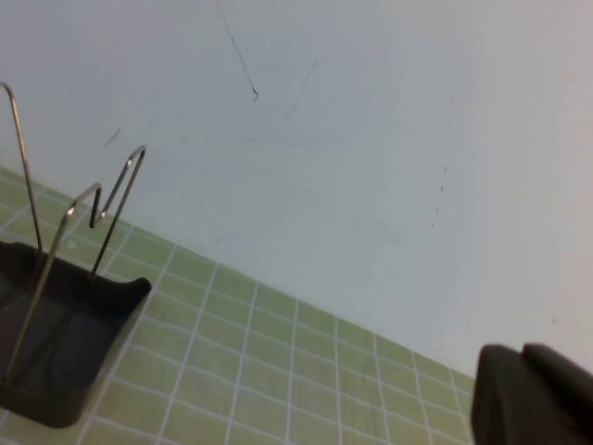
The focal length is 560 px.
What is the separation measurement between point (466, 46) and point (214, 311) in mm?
340

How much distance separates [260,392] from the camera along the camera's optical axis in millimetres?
480

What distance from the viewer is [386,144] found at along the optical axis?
554 mm

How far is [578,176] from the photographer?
55.4cm

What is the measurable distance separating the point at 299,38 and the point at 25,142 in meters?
0.297

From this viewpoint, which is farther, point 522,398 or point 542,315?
point 542,315

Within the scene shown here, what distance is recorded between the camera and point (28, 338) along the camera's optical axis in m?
0.419

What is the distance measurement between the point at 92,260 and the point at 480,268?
1.295 ft

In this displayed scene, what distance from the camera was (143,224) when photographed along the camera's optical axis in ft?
1.982

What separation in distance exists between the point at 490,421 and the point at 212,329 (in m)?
0.433

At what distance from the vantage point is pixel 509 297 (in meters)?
0.614

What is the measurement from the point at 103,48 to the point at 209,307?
264 mm

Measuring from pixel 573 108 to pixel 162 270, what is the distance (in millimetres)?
422

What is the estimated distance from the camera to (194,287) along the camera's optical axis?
561mm

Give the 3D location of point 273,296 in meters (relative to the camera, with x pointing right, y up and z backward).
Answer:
(-0.023, -0.067, -0.611)

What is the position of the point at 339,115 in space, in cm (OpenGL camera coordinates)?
(4.3, 11.6, -54.6)

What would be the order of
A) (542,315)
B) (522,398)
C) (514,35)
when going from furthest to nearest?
(542,315) > (514,35) > (522,398)

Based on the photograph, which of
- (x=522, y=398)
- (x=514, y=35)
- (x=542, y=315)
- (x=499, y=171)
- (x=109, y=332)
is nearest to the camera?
(x=522, y=398)

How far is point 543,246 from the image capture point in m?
0.587

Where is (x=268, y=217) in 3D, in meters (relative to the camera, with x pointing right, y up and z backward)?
(-0.028, 0.018, -0.594)

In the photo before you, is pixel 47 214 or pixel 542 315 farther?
pixel 542 315

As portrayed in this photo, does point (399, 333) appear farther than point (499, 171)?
Yes

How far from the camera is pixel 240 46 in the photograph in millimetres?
526
